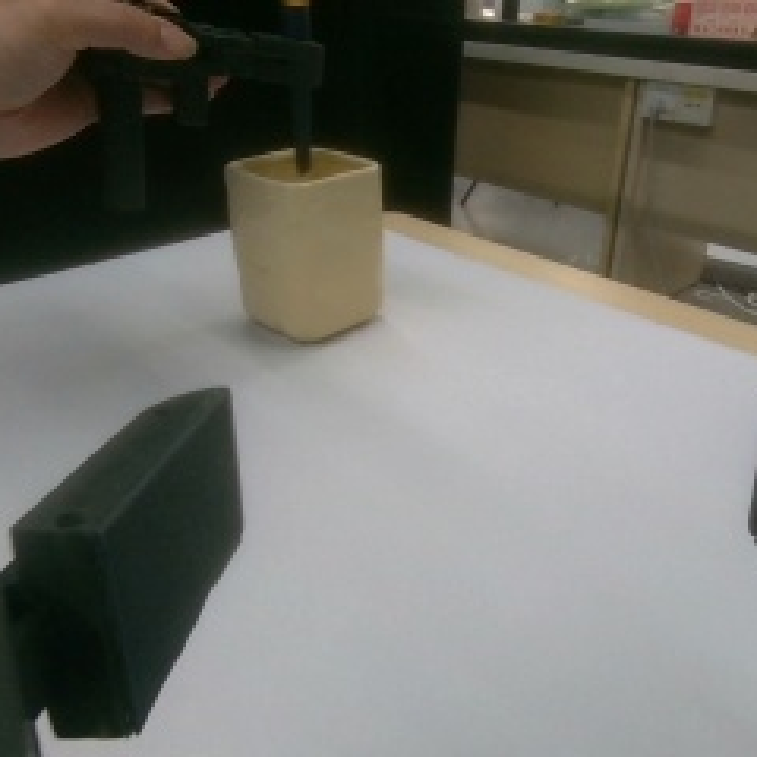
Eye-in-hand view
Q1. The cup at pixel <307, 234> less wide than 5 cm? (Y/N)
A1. N.

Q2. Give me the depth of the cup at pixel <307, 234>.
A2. 41.3 cm.

